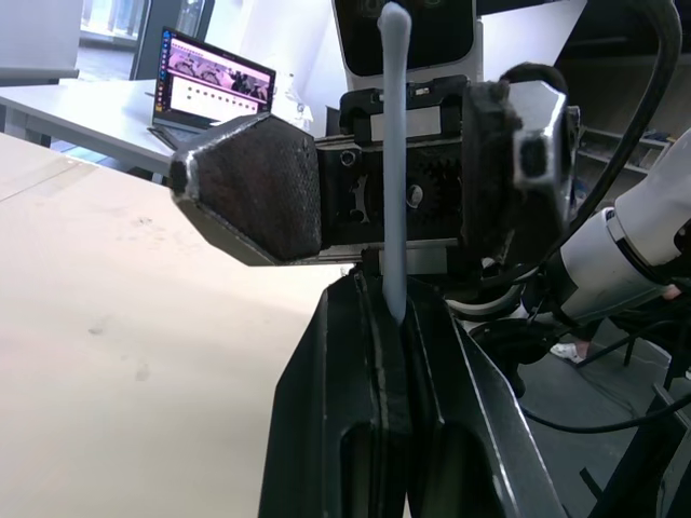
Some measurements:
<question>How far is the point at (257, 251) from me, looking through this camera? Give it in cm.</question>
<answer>7.6 cm</answer>
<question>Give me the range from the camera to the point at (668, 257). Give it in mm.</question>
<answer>231 mm</answer>
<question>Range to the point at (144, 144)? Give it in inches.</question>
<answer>35.4 in</answer>
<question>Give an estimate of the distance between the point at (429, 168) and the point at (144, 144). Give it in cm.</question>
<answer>92.5 cm</answer>
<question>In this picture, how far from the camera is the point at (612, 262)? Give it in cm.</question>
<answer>25.1 cm</answer>
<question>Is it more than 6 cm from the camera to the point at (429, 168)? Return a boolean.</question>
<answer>True</answer>
